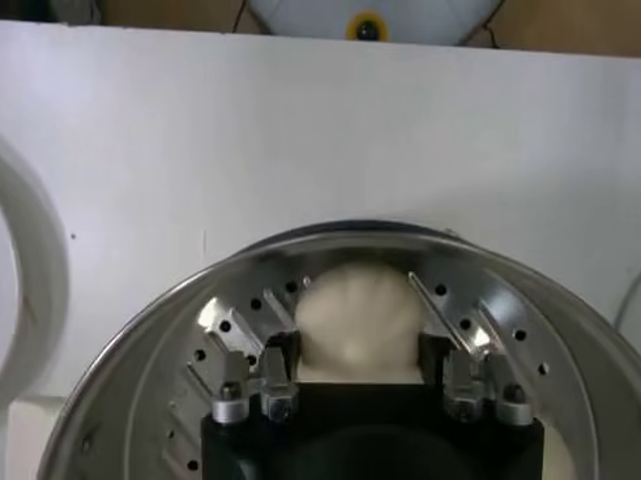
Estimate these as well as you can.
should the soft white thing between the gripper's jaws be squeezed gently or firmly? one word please gently
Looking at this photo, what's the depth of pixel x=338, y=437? 5.3 inches
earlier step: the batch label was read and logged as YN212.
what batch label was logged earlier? the batch label logged was YN212.
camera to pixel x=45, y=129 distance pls 15.6 inches
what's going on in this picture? a black gripper is holding a soft, white bun-like item over a shiny metal pan with holes in it, on a white table.
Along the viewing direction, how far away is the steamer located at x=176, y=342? 9.9 inches
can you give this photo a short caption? gripper with a bun over a steamer
